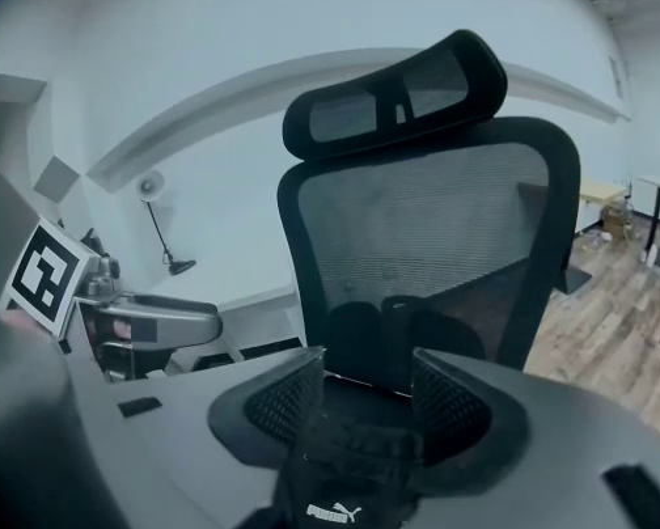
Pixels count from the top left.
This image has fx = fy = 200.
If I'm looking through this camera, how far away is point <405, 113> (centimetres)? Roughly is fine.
Maybe 24 centimetres.
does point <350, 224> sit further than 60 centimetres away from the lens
no
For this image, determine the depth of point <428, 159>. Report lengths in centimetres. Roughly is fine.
I'd say 25 centimetres.
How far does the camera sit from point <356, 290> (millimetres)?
The depth is 355 millimetres.
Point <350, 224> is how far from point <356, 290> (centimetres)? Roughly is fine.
They're about 12 centimetres apart.
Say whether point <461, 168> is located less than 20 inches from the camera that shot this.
yes
